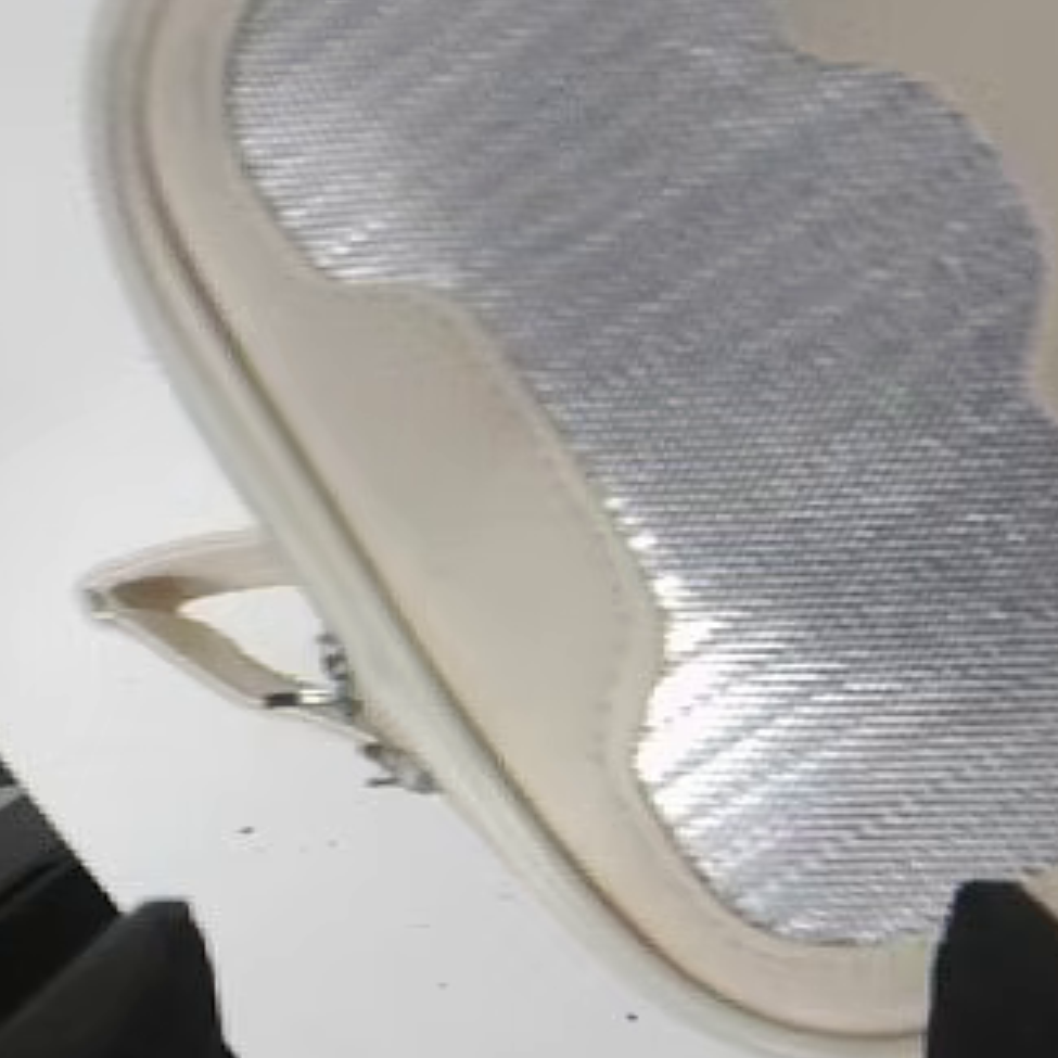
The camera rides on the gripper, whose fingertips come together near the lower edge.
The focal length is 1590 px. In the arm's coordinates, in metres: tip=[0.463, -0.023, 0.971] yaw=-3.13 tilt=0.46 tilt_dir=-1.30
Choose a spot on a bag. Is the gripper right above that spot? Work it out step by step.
Bag: at (857, 441)
Where the gripper would land: (639, 913)
Gap right in the image ≈ 0.027 m
Gap up in the image ≈ 0.056 m
Image right, in the arm's axes = (cos(yaw), sin(yaw)) = (cos(-3.13), sin(-3.13)) = (-1.000, -0.012)
Image up, in the arm's axes = (-sin(yaw), cos(yaw)) = (0.012, -1.000)
Move = gap right × image right + gap up × image up = 0.027 × (-1.000, -0.012) + 0.056 × (0.012, -1.000) = (-0.026, -0.056) m
New position = tip + move = (0.463, -0.023) + (-0.026, -0.056) = (0.437, -0.079) m
Length of the move = √((-0.026)² + (-0.056)²) = 0.062 m
Lined up (within 0.02 m)? 0.062 ≥ 0.02, so no
